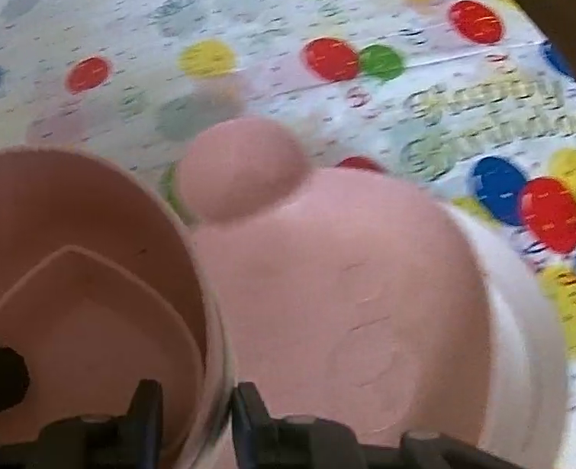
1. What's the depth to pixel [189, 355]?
6.1 in, roughly.
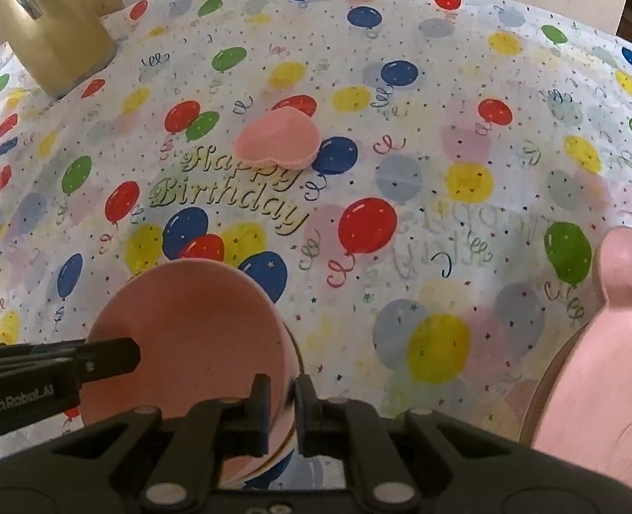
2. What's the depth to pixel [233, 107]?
14.8 in, roughly.
